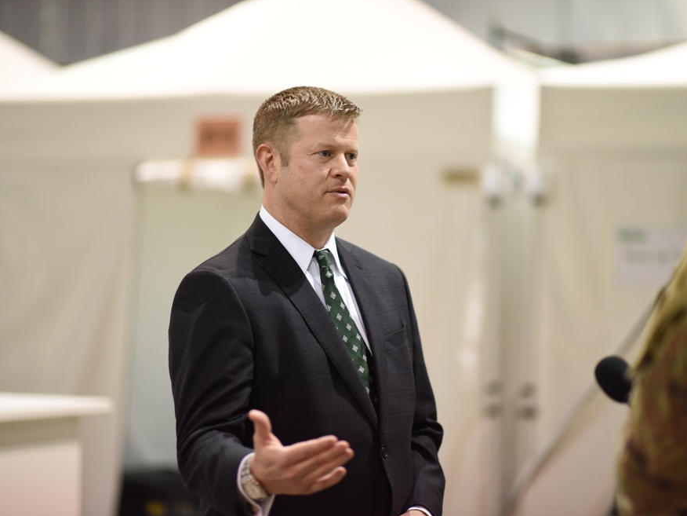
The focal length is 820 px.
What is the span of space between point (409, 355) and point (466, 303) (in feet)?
7.39

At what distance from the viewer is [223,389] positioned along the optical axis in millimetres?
1509

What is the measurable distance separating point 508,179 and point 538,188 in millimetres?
159

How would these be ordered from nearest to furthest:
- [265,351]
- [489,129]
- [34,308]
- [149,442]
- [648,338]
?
[648,338] → [265,351] → [489,129] → [34,308] → [149,442]

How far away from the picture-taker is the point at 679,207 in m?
3.93

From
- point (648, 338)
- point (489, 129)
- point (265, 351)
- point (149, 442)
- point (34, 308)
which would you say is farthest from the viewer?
point (149, 442)

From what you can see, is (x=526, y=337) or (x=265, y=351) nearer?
(x=265, y=351)

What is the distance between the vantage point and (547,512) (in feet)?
12.7

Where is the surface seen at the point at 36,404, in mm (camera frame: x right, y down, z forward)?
(-1217, 578, 3271)

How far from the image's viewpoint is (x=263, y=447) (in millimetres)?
1330

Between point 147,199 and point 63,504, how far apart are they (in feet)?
10.7

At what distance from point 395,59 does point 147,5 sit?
197 inches

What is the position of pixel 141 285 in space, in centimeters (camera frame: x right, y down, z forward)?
(-147, 20, 598)

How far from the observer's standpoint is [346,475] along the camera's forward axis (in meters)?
1.60

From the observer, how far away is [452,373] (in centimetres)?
398

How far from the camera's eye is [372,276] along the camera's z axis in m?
1.87

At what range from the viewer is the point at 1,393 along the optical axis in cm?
462

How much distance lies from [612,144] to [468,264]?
0.89 meters

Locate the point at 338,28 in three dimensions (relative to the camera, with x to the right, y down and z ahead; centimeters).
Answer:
(-3, -127, 454)

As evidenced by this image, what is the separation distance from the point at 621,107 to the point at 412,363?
257cm

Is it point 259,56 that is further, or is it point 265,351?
point 259,56

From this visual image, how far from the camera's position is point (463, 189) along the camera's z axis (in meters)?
4.01

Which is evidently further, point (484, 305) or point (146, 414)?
point (146, 414)
